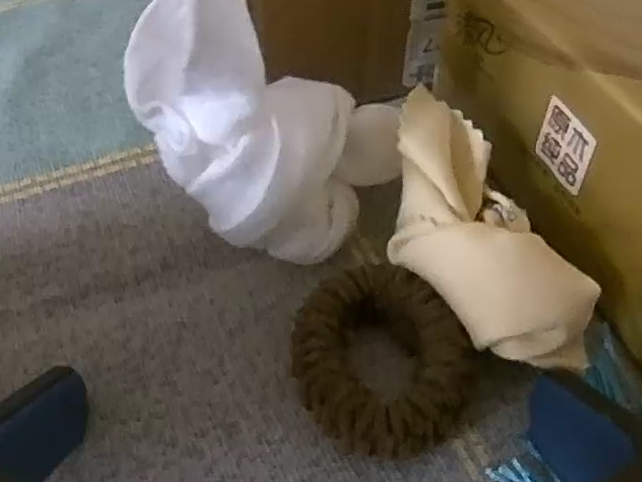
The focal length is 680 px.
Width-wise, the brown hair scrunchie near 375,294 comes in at 3.8 centimetres.
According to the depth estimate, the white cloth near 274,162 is 14.6 centimetres from the camera.
